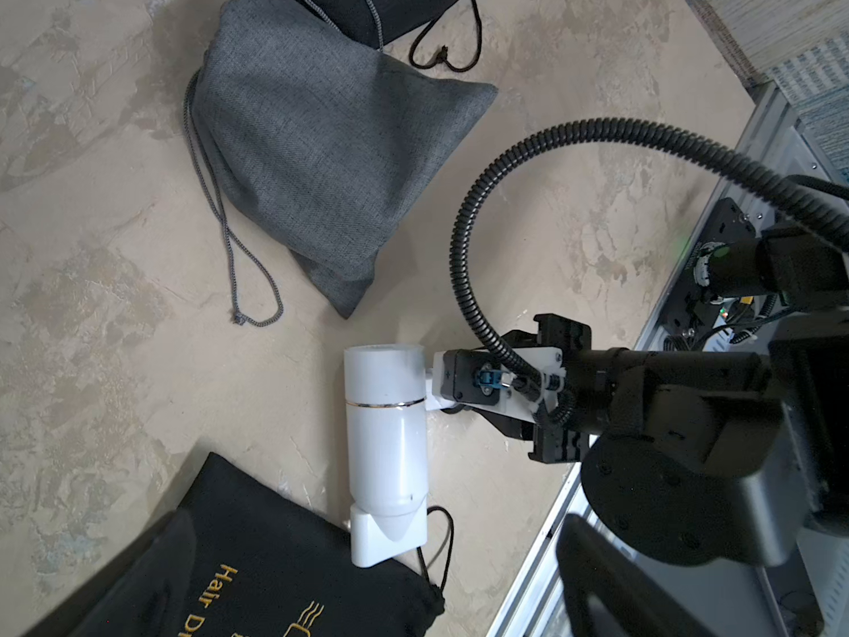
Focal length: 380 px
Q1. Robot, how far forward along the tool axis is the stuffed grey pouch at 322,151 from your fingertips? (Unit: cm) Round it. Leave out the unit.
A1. 23

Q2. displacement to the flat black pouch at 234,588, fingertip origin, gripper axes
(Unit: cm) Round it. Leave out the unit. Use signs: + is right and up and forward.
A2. (-11, -22, 11)

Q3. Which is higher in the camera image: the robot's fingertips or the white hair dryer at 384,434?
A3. the white hair dryer at 384,434

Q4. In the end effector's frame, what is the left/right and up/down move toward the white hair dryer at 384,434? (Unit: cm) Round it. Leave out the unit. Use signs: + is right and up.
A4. (1, -12)

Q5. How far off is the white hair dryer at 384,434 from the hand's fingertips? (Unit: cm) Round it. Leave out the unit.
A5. 20

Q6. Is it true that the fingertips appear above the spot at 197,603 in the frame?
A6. yes

